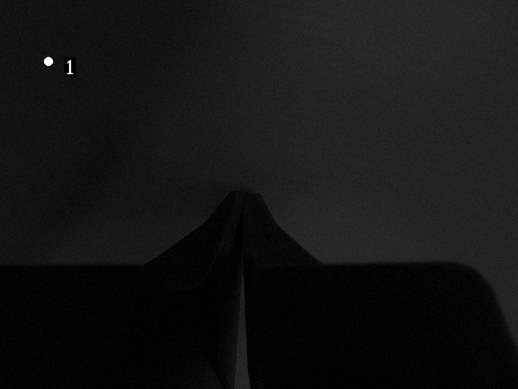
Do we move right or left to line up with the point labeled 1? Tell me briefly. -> Looks like left.
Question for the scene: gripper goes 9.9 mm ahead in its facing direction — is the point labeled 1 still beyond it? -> Yes.
